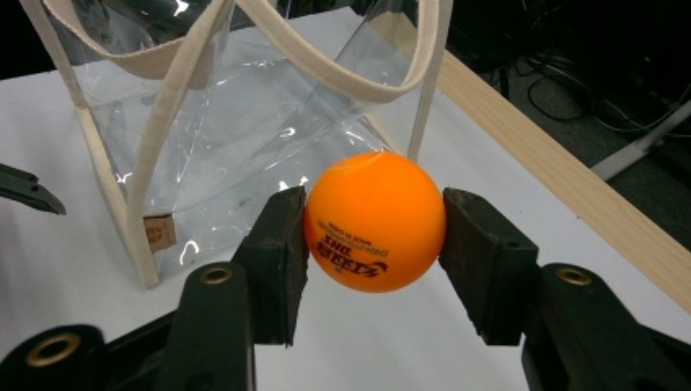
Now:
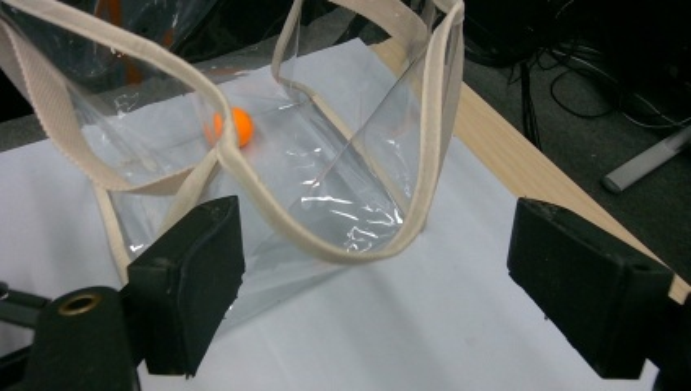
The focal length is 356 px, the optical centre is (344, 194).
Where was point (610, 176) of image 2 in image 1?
hidden
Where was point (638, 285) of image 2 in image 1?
on the gripper
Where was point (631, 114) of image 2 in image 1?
[603, 119]
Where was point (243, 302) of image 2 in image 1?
[234, 227]
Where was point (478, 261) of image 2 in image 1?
hidden
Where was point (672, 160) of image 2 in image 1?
[641, 161]
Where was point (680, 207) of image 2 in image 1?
[649, 204]
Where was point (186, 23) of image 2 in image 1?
out of view
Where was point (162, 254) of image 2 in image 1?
on the gripper
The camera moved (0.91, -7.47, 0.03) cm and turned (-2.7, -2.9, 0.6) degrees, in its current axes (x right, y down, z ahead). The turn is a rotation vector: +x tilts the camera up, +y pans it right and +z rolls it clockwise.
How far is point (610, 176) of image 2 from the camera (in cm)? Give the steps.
In image 1: hidden, so can't triangulate
Estimated depth ≈ 117.4 cm
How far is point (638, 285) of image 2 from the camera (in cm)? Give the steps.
In image 1: it moves with the camera, so can't triangulate
Estimated depth ≈ 6.3 cm
